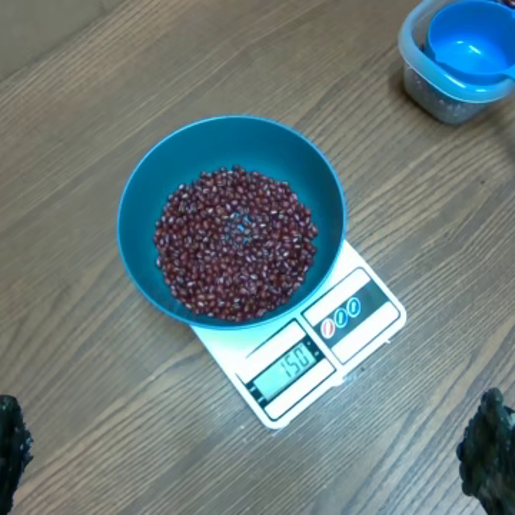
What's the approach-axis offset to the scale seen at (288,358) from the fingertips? 24.1 cm
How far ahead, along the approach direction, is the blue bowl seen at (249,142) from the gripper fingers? 31.7 cm
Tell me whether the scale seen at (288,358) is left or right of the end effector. Right
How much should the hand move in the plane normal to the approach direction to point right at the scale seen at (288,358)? 2.9 cm to the right, then 17.3 cm down
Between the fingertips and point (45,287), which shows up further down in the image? The fingertips
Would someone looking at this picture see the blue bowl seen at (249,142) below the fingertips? No
